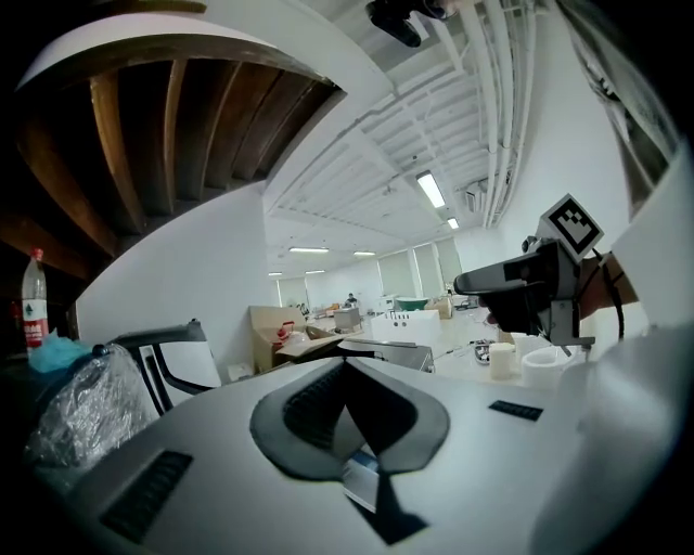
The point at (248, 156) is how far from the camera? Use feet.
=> 3.6 feet
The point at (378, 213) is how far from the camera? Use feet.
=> 10.9 feet
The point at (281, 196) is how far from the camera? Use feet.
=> 5.9 feet
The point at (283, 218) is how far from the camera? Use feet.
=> 8.0 feet
